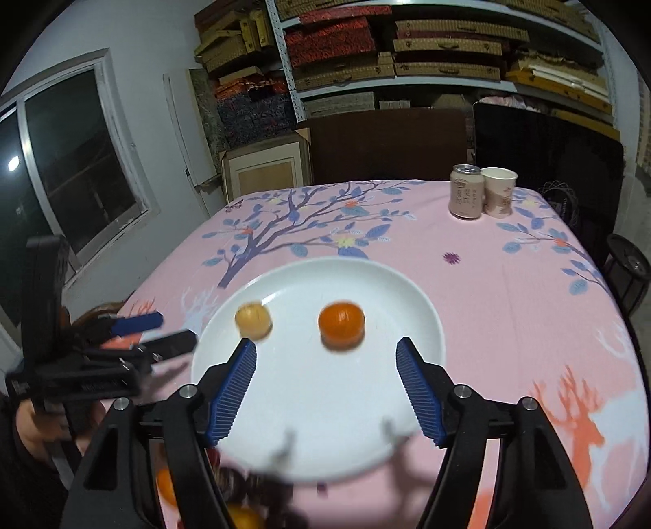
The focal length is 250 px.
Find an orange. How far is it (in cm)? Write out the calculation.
Pixel: (340, 320)
Edges: (341, 302), (341, 349)
Span in pixels = 349 − 302 = 47 px
Real span ≈ 4.6 cm
Depth = focal length × real span / span in pixels = 250 × 4.6 / 47 = 24.5 cm
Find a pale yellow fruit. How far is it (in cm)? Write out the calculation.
Pixel: (252, 316)
Edges: (246, 303), (260, 338)
Span in pixels = √((260 − 246)² + (338 − 303)²) = 38 px
Real span ≈ 4.3 cm
Depth = focal length × real span / span in pixels = 250 × 4.3 / 38 = 28.3 cm
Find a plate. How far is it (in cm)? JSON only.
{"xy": [320, 414], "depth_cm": 20.3}
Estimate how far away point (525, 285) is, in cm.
25.9
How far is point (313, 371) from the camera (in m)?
0.239
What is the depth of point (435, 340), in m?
0.208
